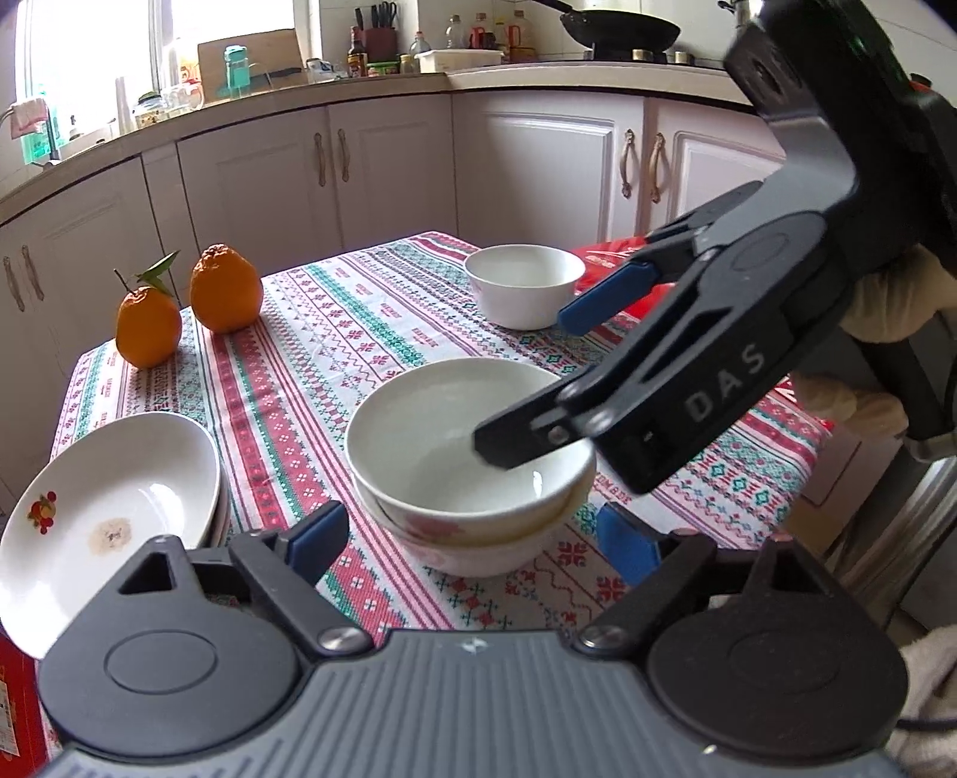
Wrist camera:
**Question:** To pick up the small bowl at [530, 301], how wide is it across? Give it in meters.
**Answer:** 0.085 meters.

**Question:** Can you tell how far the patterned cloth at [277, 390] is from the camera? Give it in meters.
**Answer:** 0.335 meters.

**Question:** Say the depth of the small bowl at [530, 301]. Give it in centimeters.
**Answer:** 35.4 centimeters.

